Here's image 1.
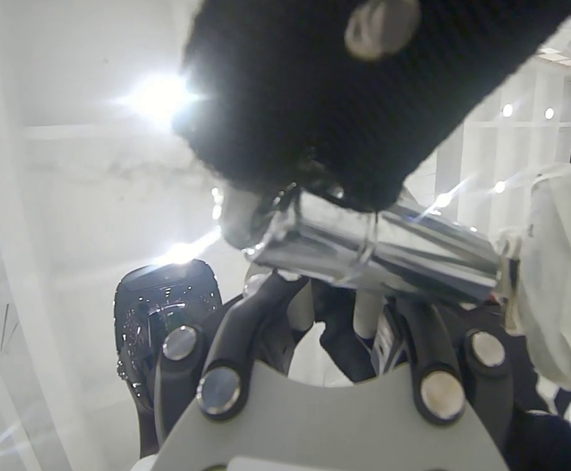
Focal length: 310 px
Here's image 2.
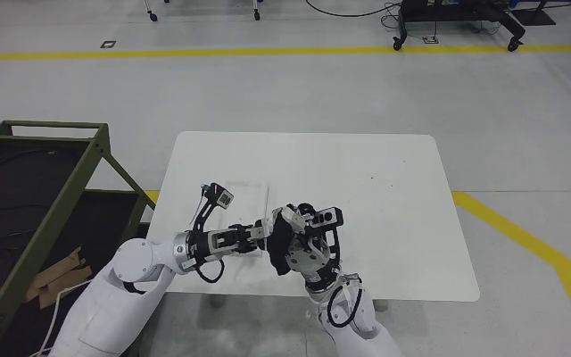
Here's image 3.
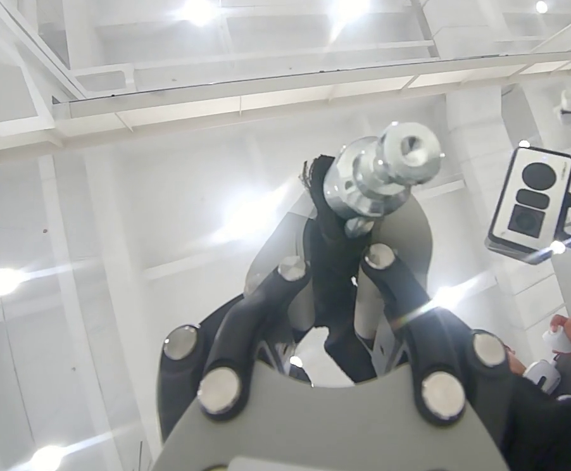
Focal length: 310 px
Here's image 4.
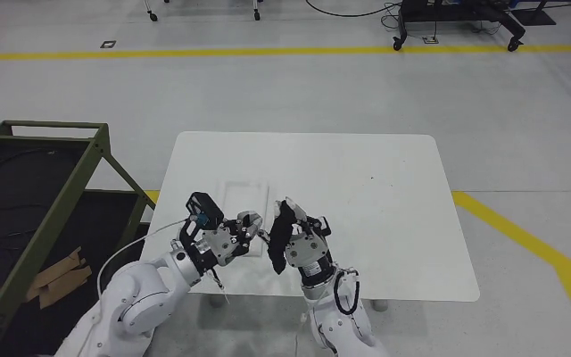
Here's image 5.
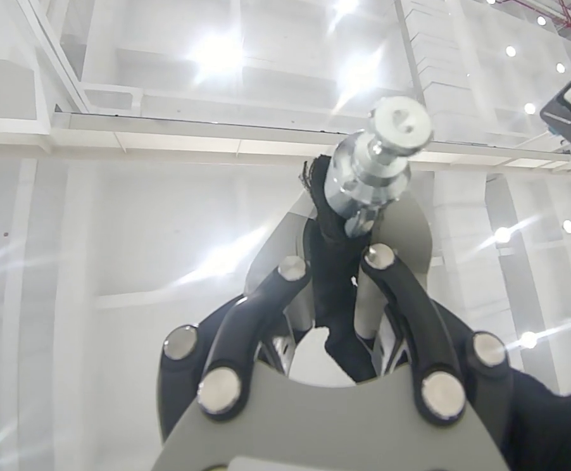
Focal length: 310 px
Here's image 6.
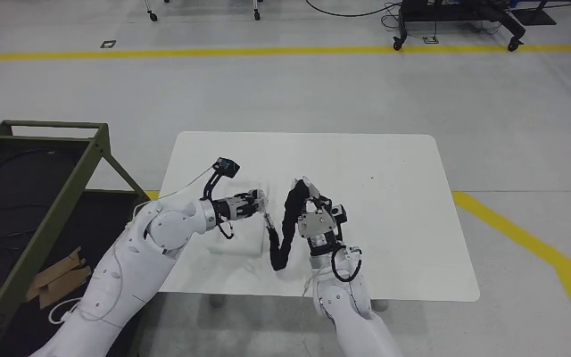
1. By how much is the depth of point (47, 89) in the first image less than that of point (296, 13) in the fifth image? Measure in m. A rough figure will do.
0.60 m
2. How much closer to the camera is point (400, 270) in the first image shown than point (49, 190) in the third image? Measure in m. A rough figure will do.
3.80 m
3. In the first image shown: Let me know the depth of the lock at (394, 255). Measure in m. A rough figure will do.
0.07 m
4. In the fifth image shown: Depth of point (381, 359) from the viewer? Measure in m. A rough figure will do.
0.09 m
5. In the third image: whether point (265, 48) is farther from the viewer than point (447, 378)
yes
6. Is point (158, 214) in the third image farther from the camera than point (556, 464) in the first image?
yes
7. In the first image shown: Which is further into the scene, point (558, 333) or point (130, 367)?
point (130, 367)
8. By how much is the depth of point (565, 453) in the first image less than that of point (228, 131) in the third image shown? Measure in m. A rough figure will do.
4.12 m
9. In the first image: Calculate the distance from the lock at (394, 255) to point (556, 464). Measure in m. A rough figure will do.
0.06 m
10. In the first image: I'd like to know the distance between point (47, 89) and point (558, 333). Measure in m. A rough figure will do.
4.39 m
